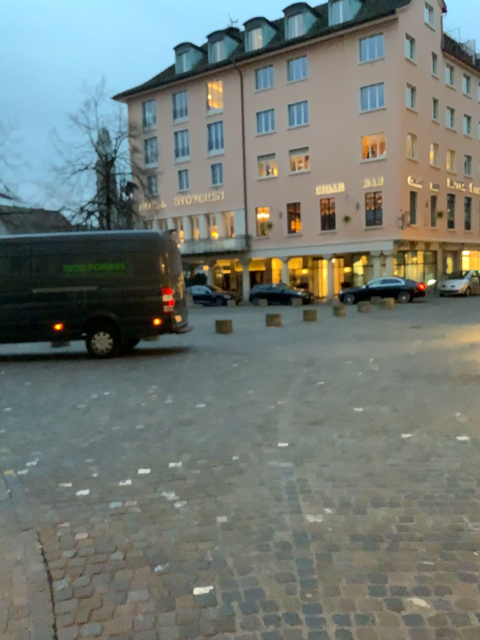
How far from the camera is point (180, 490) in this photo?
375cm

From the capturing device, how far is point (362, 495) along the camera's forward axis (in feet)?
11.5

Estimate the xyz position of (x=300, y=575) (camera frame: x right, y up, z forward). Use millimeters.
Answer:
(290, -1243, 2551)

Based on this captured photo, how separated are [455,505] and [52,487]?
9.09 ft

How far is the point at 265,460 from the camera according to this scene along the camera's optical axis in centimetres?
429

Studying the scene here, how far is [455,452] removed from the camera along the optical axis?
423 cm

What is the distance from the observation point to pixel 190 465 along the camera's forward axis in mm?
4277

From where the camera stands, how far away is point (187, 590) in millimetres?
2469

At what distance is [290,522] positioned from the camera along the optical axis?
3.13 metres

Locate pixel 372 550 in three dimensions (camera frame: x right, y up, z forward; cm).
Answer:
(69, -122, 276)

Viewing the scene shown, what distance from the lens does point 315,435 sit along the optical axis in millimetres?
4898

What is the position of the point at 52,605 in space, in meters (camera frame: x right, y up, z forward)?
(-0.84, -1.31, 2.42)

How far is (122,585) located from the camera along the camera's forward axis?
254 cm

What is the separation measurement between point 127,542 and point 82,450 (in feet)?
6.74
